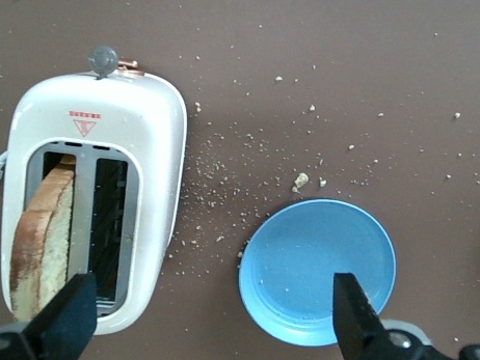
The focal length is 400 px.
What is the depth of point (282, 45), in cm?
47.3
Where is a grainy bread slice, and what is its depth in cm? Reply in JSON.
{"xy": [37, 275], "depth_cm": 25.9}
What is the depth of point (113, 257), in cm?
37.6
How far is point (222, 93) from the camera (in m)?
0.478
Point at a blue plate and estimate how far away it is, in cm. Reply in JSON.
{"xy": [317, 239], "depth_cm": 50.8}
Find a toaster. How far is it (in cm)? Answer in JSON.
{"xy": [116, 117], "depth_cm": 31.2}
